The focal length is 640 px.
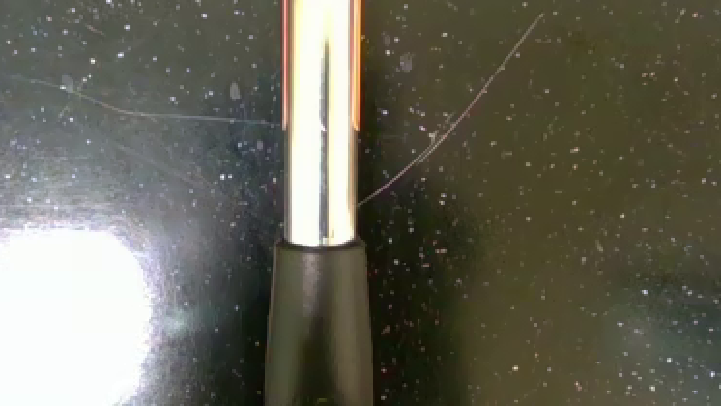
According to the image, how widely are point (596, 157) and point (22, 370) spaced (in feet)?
0.29

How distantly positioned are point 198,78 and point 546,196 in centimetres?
5.2

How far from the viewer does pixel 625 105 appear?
94 mm

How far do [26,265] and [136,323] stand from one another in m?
0.02

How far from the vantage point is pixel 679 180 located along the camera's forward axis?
0.315 ft

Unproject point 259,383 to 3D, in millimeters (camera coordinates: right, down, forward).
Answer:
(-15, 27, 93)

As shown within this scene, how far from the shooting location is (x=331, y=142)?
0.08m

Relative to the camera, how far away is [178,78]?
88 millimetres

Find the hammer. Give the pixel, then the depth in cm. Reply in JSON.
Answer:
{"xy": [323, 93], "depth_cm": 8.4}

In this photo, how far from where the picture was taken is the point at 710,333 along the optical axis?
0.10 metres

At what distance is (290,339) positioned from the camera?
0.08 metres

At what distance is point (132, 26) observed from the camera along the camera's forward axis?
0.284 ft

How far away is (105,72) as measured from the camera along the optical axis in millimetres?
87

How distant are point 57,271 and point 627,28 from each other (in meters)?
0.09

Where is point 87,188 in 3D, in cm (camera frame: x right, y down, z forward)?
(-3.9, -0.2, 8.8)
